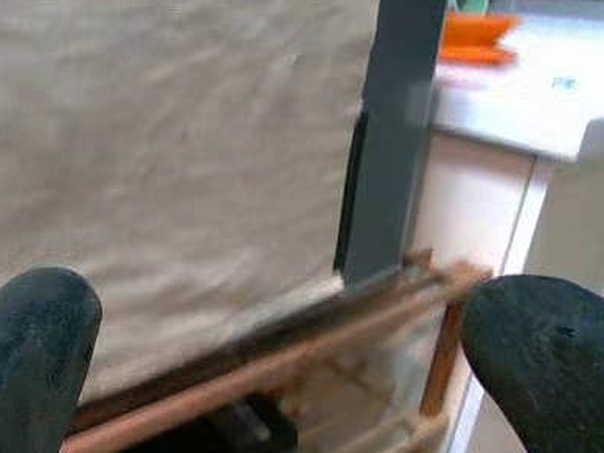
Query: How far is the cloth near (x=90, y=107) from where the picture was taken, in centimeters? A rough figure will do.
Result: 29 centimeters.
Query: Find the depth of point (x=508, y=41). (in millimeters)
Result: 1136 millimeters.
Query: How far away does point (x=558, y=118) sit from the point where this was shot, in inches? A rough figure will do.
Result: 22 inches.
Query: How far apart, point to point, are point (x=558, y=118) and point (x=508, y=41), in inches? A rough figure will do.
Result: 25 inches.
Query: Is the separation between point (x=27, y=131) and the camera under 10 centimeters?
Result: No.
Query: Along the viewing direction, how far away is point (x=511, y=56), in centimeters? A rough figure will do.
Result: 92 centimeters.
